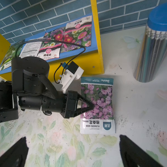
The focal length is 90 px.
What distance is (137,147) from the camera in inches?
3.08

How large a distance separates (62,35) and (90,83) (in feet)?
0.788

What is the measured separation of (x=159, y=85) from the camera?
1.165 feet

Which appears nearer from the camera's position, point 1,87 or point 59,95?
point 1,87

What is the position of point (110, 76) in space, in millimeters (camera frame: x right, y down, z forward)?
(108, -25, 416)

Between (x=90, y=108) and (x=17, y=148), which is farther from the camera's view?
(x=90, y=108)

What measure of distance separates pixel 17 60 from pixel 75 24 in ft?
1.074

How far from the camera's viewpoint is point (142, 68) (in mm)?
320

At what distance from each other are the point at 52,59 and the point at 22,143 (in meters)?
0.310

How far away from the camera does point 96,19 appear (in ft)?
0.825

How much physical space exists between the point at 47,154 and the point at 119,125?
0.275 m

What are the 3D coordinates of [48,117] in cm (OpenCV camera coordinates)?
(-15.7, 14.1, 39.3)

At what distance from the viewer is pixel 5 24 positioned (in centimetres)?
60.0

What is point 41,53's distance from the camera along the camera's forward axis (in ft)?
1.231

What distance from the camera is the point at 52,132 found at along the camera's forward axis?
0.359 metres

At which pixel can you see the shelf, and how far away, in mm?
(95, 44), 321 mm

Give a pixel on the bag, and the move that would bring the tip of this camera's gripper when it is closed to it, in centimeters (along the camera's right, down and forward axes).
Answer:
(97, 104), offset (5.6, 0.9, 22.1)

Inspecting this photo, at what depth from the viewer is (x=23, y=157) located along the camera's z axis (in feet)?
0.263
